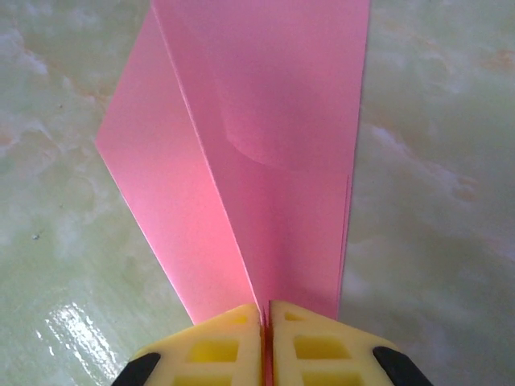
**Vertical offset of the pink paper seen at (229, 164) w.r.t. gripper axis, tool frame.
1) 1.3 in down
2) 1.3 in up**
2) 1.3 in up

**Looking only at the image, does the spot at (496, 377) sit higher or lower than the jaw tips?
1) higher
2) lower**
2) lower

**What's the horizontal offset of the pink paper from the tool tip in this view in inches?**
0.5 in left

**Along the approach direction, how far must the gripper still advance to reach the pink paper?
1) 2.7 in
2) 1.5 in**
2) 1.5 in

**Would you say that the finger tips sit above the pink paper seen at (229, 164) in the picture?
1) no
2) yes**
1) no

